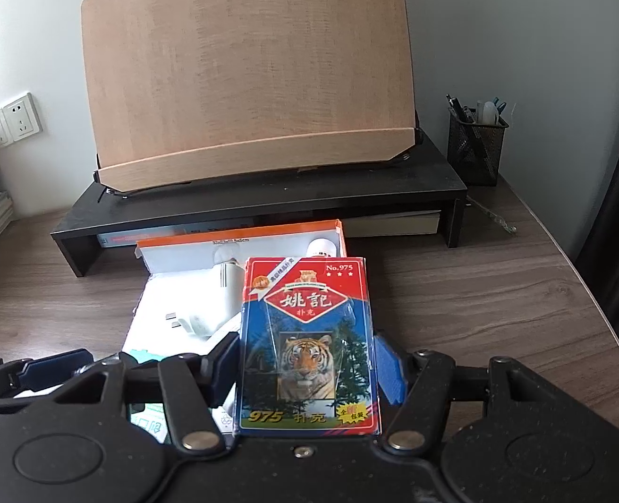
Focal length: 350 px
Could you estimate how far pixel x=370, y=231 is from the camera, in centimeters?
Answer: 39.2 cm
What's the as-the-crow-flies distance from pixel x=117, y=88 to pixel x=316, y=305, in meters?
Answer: 0.378 m
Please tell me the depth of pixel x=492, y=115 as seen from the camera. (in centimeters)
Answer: 39.9 cm
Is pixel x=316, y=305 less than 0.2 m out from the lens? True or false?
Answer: True
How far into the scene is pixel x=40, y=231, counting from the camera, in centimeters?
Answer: 52.0 cm
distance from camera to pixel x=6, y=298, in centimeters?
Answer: 38.2 cm
